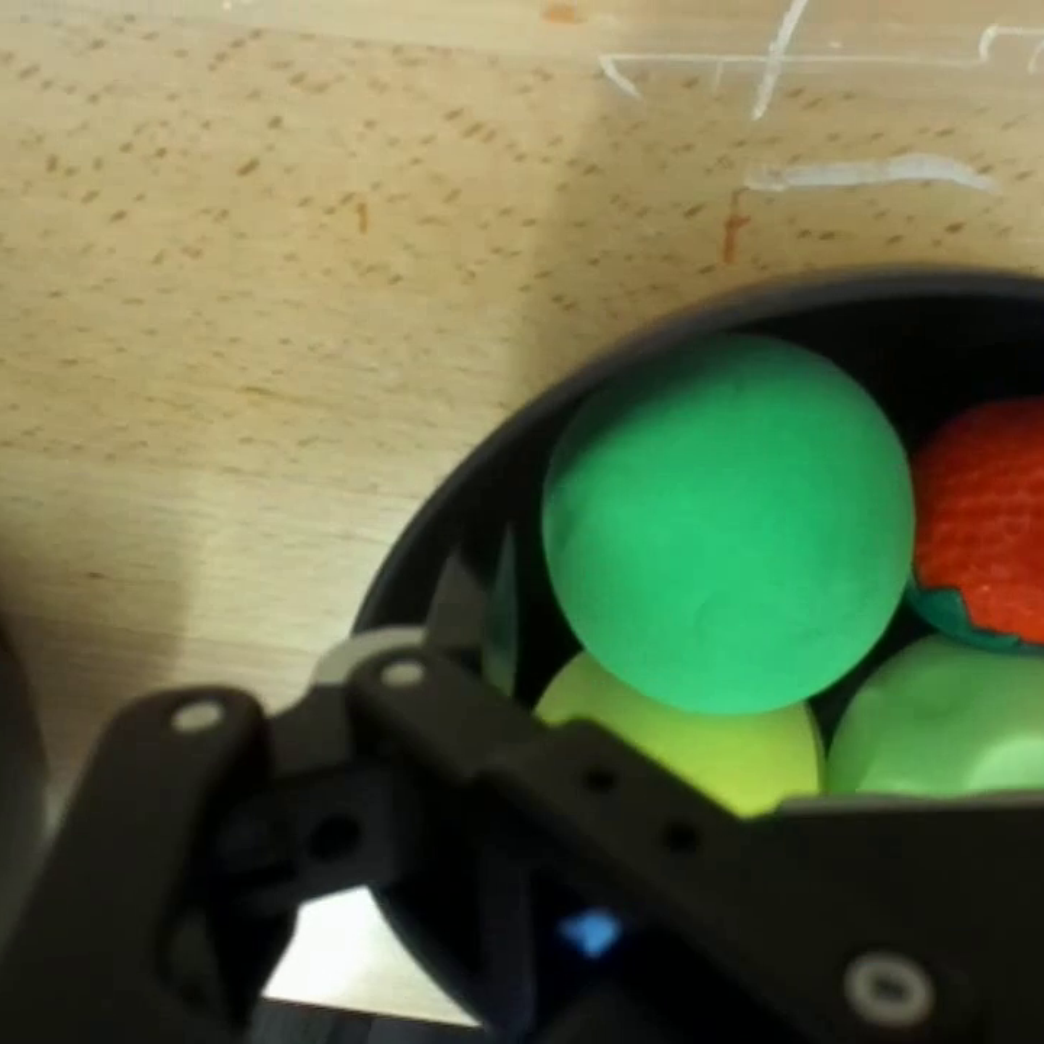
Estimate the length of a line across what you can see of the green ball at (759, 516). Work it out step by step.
Physical size ~ 6.0 cm
Edges: (564, 614), (901, 445)
Apparent size = sqrt((901 - 564)**2 + (614 - 445)**2) = 377 px
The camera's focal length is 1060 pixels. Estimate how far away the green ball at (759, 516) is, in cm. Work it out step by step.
Distance = focal length * physical size / apparent size = 1060 * 6.0 / 377 = 16.9 cm
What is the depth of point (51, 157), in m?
0.198
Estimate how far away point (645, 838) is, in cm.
8.2
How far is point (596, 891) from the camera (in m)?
0.083
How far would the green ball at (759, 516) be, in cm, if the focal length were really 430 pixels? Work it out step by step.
Distance = focal length * physical size / apparent size = 430 * 6.0 / 377 = 6.8 cm
